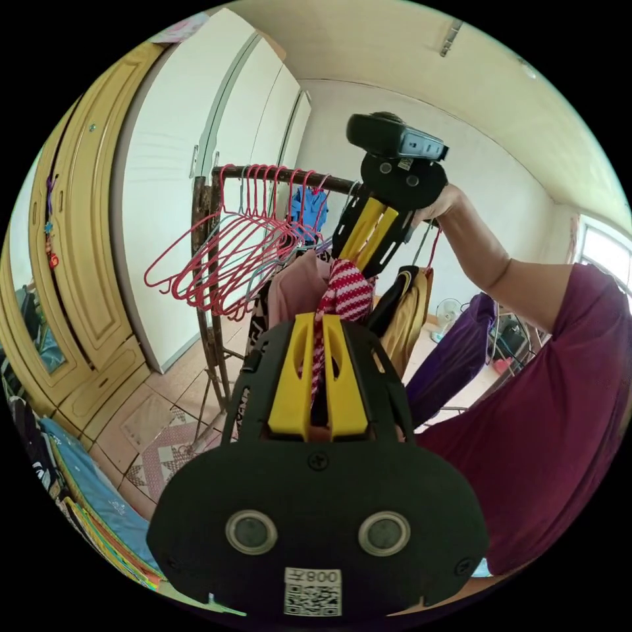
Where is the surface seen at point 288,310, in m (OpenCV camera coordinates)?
(-0.065, -0.026, 0.382)

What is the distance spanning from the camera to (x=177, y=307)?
1625 millimetres

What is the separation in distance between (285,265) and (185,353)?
228.9cm

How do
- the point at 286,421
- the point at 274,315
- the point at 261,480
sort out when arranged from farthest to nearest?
1. the point at 274,315
2. the point at 286,421
3. the point at 261,480

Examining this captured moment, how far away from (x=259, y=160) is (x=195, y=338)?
254.2cm

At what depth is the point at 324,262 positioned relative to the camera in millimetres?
474

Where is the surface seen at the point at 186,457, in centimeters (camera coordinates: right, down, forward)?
(-112.5, 114.2, 105.4)

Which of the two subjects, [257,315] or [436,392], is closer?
[257,315]

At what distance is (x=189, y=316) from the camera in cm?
188.9

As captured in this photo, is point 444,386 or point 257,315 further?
point 444,386

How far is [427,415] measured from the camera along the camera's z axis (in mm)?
598

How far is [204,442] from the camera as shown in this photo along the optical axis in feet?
4.031

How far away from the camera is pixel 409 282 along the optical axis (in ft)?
1.505

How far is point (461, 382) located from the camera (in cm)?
47.2

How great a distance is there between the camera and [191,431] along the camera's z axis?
1.264 m

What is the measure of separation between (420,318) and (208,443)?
1.831 meters

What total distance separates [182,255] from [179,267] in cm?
12.0

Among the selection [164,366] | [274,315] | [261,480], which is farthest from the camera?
[164,366]

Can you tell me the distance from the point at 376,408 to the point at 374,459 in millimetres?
24

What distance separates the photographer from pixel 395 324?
0.427m

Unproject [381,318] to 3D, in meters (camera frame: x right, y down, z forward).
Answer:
(0.146, -0.011, 0.423)

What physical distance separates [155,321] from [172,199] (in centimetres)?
111.8

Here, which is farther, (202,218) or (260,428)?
(202,218)
